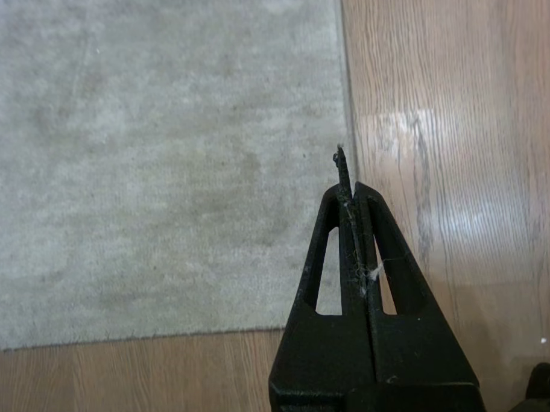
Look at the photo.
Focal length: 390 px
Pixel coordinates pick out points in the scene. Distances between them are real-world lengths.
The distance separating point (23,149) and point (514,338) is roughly 87 centimeters.
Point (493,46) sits 62 centimeters from the camera.
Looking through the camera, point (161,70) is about 69 centimeters away.
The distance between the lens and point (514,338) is 57 centimeters.
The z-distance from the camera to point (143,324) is 65 centimeters.
